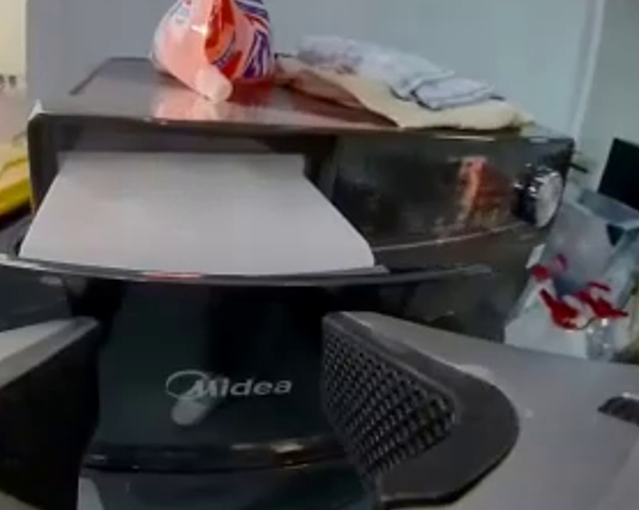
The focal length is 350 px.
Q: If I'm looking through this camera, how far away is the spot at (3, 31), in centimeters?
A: 67.4cm
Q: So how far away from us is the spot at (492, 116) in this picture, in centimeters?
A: 32.3cm
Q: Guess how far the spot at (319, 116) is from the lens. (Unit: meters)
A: 0.249m
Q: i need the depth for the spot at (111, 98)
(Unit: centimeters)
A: 20.1cm
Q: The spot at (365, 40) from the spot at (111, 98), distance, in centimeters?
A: 97.0cm
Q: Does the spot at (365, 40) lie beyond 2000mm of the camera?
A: no
